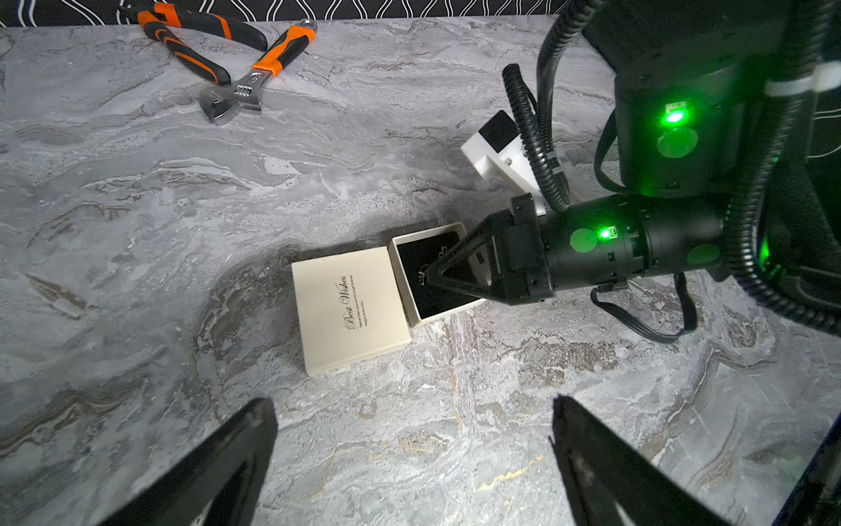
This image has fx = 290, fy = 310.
Suppose a camera move to centre the wrench near x=259, y=78 is too large. Which side of centre will the wrench near x=259, y=78 end up on, left or right?
Answer: right
Suppose you list the objects from nearest to farthest relative to the camera. Is the wrench near x=259, y=78 listed earlier than the sleeve near x=350, y=309?
Answer: no
If the robot must leave behind whichever item appears nearer the top of the photo, which of the sleeve near x=350, y=309 or the wrench near x=259, y=78 does it take?
Answer: the sleeve
If a lamp at the camera lit two equally pale objects, which would get more light, the wrench near x=259, y=78 or the sleeve near x=350, y=309?
Answer: the sleeve
